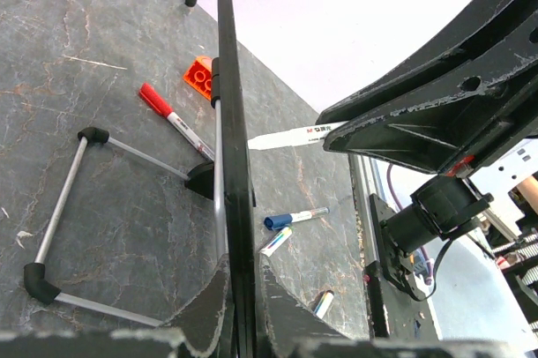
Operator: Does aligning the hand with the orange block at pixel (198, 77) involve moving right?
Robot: Nope
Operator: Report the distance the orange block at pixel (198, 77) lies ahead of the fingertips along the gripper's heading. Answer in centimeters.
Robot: 35.2 cm or so.
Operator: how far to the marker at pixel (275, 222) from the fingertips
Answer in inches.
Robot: I'd put it at 10.1 in.
